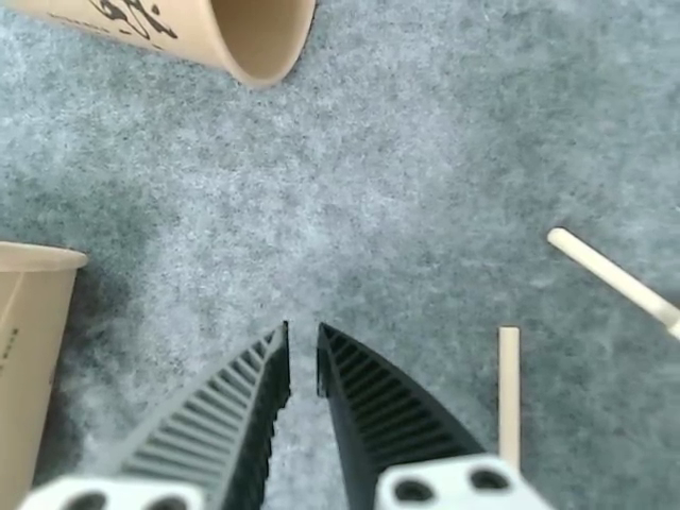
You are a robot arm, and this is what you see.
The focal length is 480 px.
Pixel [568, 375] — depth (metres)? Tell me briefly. Roughly 0.144 m.
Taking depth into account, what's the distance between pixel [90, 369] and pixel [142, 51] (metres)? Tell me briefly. I'd say 0.111 m.
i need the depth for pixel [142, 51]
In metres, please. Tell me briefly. 0.170 m.
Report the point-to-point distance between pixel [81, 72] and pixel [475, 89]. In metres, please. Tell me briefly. approx 0.138 m
